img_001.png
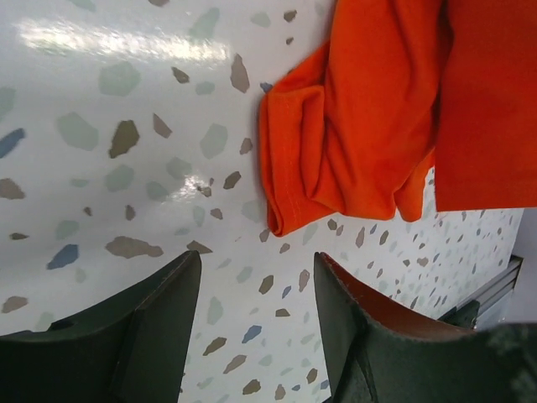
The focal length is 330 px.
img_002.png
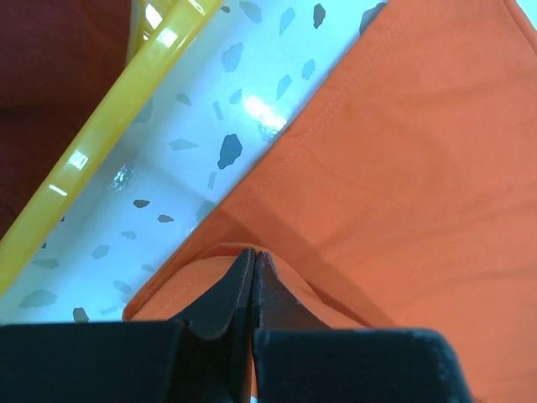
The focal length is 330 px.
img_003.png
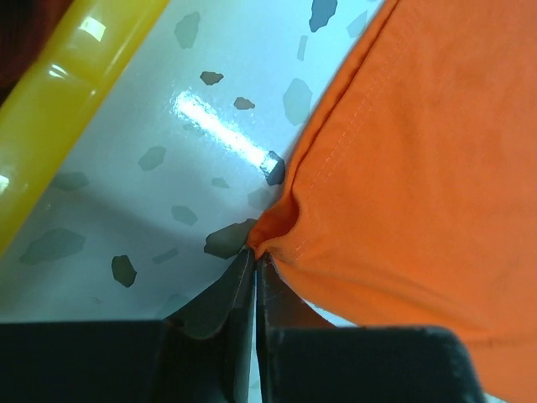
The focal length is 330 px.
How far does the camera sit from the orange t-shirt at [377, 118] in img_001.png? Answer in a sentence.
Looking through the camera, the orange t-shirt at [377, 118] in img_001.png is about 0.221 m away.

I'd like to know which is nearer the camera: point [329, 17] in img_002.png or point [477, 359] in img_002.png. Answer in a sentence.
In the comparison between point [329, 17] in img_002.png and point [477, 359] in img_002.png, the closer to the camera is point [329, 17] in img_002.png.

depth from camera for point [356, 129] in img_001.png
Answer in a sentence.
Seen from the camera, point [356, 129] in img_001.png lies at a depth of 0.218 m.

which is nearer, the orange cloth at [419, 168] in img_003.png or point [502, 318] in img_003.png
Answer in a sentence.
Between the orange cloth at [419, 168] in img_003.png and point [502, 318] in img_003.png, the lens is nearest to the orange cloth at [419, 168] in img_003.png.

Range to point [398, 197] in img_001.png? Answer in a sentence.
Point [398, 197] in img_001.png has a depth from the camera of 0.260 m.

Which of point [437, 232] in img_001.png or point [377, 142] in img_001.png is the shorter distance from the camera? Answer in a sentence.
Looking at point [437, 232] in img_001.png and point [377, 142] in img_001.png, the camera sits closer to point [377, 142] in img_001.png.

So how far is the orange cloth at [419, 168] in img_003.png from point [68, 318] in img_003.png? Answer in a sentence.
Between the orange cloth at [419, 168] in img_003.png and point [68, 318] in img_003.png, the distance is 0.183 m.

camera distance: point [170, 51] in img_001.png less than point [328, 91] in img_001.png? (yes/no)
Yes

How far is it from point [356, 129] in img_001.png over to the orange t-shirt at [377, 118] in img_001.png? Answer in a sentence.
The actual distance between point [356, 129] in img_001.png and the orange t-shirt at [377, 118] in img_001.png is close to 0.018 m.

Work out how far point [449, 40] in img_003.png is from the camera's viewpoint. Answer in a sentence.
Along the camera's viewing axis, point [449, 40] in img_003.png is 0.175 m out.

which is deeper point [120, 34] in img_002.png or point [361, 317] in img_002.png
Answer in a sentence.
Out of point [120, 34] in img_002.png and point [361, 317] in img_002.png, the one further from the camera is point [361, 317] in img_002.png.

